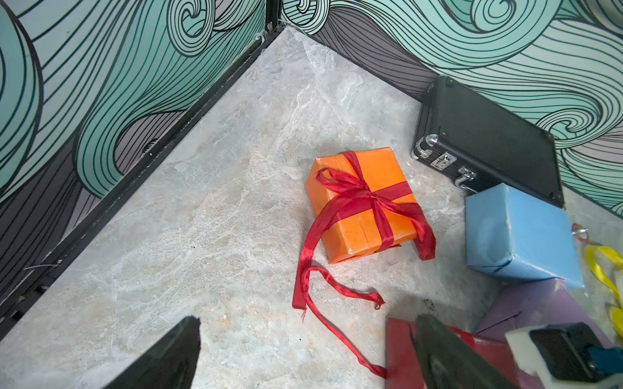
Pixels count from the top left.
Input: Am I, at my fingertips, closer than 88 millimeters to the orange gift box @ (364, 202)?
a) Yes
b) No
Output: b) No
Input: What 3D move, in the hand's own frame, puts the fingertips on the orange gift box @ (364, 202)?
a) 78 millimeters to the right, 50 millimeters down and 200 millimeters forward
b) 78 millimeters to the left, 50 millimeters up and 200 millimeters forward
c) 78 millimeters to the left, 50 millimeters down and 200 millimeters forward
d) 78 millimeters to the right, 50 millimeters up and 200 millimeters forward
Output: a) 78 millimeters to the right, 50 millimeters down and 200 millimeters forward
